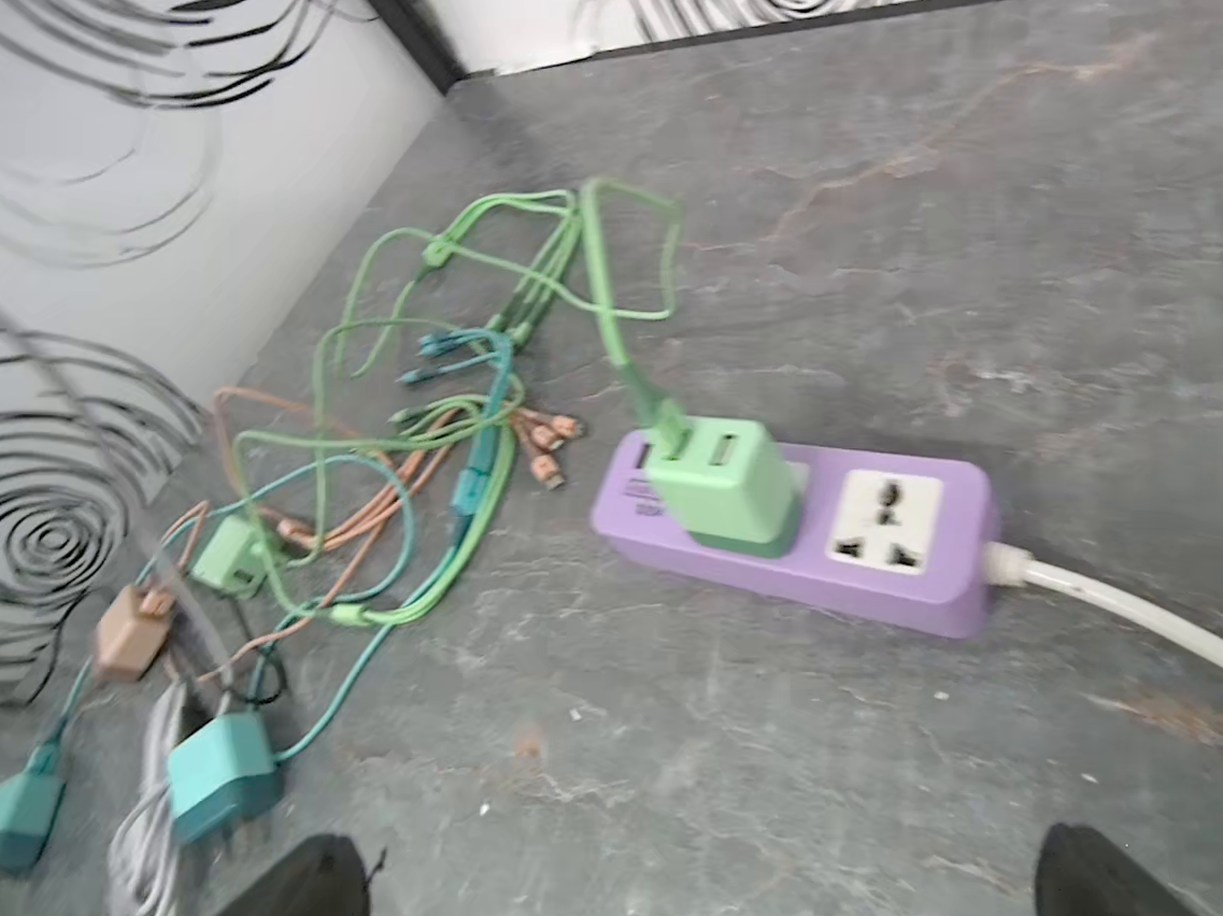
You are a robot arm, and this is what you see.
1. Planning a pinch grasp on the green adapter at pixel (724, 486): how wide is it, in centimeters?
5.6 cm
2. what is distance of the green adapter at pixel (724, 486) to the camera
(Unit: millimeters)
231 mm
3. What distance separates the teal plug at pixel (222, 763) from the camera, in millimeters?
353 mm
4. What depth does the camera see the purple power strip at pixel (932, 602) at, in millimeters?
231 mm
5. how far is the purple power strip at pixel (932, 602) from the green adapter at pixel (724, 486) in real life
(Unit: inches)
2.9 in
